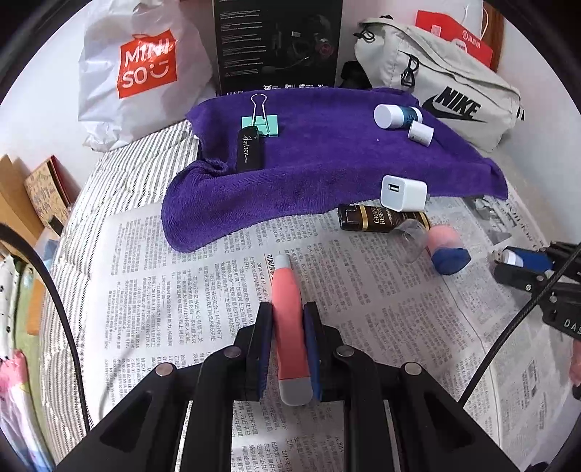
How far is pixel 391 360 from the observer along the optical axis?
107 millimetres

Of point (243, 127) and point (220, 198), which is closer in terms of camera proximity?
point (220, 198)

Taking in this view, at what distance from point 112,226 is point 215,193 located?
0.394ft

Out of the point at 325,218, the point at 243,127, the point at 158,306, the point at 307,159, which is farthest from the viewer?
the point at 243,127

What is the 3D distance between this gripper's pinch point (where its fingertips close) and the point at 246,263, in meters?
0.041

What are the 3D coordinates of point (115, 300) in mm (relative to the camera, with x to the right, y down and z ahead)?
(-125, 35, 125)

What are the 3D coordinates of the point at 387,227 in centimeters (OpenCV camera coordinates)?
(7.5, -1.9, 15.4)

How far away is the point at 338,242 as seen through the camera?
0.510 feet

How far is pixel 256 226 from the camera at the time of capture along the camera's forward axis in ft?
0.534

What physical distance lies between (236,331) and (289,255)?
60 mm

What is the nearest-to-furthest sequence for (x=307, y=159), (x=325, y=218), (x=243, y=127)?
(x=325, y=218) < (x=307, y=159) < (x=243, y=127)

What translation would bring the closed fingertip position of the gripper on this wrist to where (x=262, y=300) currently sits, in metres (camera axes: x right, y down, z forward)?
(-0.015, -0.005, 0.002)

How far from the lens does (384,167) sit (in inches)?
6.07

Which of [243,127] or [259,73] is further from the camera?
[259,73]

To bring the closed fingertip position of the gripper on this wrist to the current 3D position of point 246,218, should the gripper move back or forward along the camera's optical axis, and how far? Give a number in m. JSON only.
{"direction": "forward", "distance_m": 0.024}

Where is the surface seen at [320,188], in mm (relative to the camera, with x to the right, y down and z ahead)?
(23, -45, 152)

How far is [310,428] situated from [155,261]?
149 millimetres

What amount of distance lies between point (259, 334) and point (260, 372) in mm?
21

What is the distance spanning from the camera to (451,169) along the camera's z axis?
164mm

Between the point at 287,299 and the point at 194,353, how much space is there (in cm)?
6.3

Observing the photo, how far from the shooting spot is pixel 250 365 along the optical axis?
0.074 meters

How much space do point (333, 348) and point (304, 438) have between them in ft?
0.191

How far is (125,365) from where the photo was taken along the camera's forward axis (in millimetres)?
101

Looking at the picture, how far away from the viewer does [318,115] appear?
267 mm

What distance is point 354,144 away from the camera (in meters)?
0.223

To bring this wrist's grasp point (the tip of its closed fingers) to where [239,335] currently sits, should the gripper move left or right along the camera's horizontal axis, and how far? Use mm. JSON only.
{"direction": "left", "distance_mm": 21}
